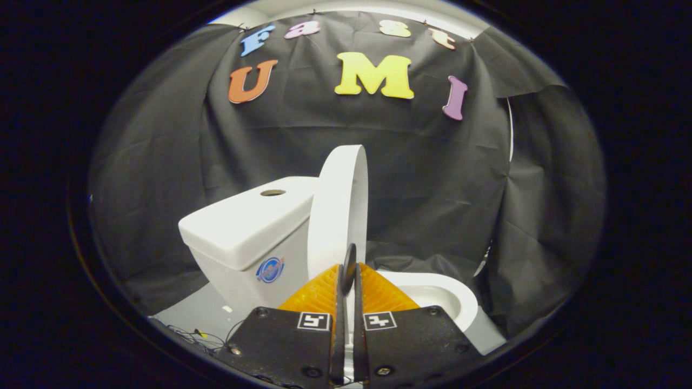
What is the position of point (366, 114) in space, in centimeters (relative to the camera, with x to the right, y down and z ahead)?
(7.6, -46.7, 77.5)

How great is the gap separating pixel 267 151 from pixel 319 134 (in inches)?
12.13

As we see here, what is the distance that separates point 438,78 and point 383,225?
1.049 meters

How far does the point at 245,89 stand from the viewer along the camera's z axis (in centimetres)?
65.7

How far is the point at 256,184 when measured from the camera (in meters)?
0.904

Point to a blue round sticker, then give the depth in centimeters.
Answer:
[270,269], 18.5 centimeters

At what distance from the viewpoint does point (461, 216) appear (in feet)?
2.899

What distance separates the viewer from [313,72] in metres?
0.669

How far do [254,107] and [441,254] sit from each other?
5.048 ft

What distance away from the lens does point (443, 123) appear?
75.6 centimetres

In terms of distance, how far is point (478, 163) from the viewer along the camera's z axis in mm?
762

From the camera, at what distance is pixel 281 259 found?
0.211 meters

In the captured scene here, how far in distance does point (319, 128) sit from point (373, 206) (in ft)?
1.834

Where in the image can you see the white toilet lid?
(338,216)

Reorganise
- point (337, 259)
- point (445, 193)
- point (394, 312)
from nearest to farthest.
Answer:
point (394, 312), point (337, 259), point (445, 193)

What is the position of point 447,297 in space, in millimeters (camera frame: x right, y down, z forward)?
(318, 382, 410)

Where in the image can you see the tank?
[243, 227]

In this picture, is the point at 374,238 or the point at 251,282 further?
the point at 374,238

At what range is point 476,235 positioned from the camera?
2.802 feet

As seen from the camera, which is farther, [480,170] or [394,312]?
[480,170]
